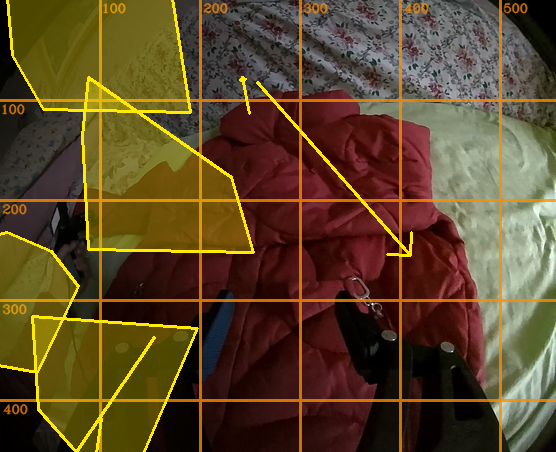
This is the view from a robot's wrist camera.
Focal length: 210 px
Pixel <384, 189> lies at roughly 20.6 cm from the camera.
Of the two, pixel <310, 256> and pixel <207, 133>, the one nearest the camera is pixel <310, 256>.
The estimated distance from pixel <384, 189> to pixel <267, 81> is 36.2 cm.
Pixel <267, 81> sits 37.4 cm from the camera.
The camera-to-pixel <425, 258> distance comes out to 15.7 cm.
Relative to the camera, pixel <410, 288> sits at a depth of 14.7 cm.
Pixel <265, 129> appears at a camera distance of 34.7 cm.
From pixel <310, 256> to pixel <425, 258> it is 11.2 cm.
